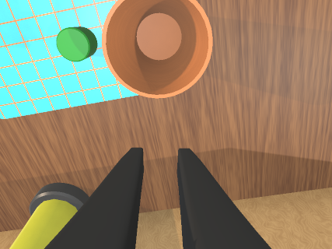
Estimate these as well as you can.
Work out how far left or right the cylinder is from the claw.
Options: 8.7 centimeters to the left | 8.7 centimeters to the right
8.7 centimeters to the left
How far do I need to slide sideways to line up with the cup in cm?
0.5 centimeters to the left
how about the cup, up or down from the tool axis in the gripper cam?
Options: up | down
up
